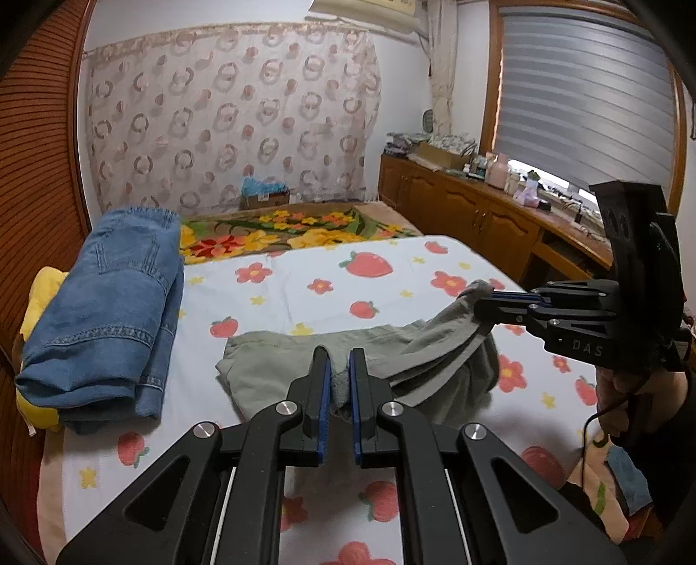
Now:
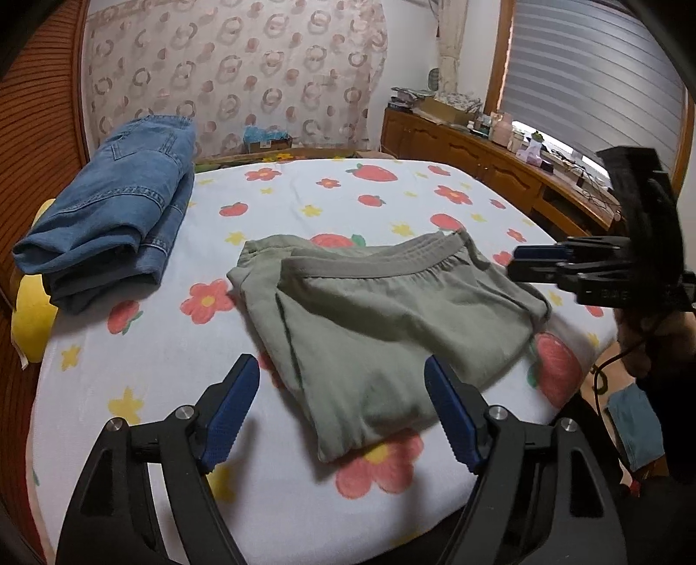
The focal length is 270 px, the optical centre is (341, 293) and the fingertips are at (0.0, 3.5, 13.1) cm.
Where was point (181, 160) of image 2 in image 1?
[165, 277]
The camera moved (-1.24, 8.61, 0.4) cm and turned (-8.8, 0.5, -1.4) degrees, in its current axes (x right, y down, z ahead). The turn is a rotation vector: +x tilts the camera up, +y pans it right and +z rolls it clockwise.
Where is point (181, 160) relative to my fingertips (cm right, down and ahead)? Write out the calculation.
Match in image 1: (165, 277)
Lens distortion: too large to triangulate
Depth ~ 22.9 cm
Right of the camera ~ -17.4 cm
Down from the camera ~ -14.5 cm
Offset = (right, down, depth) - fingertips = (-17.4, -14.5, 22.9) - (0.0, 3.5, 13.1) = (-17.4, -18.0, 9.8) cm
Between the fingers? no
